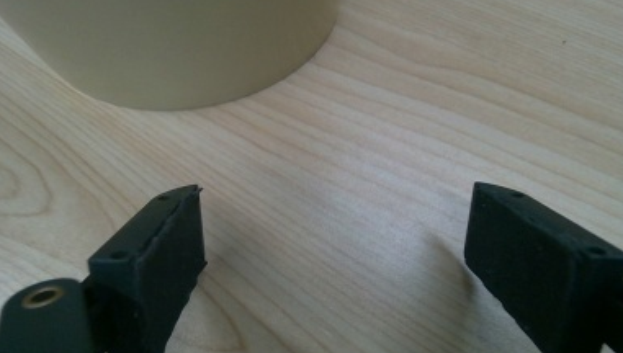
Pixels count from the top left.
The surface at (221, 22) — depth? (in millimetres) Maybe 103 mm.
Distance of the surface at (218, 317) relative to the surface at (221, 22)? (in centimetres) Roughly 8.4 cm in a straight line.
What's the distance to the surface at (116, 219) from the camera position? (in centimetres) The camera is 10.9 cm from the surface at (116, 219).
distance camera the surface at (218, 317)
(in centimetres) I'd say 9.6 cm.
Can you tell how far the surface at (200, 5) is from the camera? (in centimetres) The depth is 9.5 cm.
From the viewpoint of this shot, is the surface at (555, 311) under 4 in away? yes
